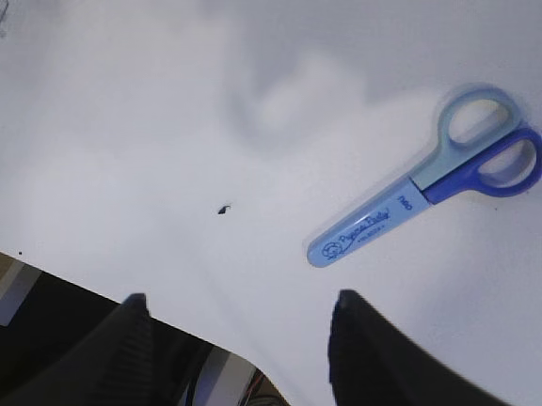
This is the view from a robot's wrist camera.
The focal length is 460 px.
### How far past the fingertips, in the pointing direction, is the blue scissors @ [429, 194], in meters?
0.103 m

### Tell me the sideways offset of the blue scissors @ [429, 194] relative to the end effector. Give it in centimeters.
9.4 cm right

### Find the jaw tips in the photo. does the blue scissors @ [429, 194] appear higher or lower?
higher

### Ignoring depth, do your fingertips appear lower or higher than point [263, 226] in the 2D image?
lower

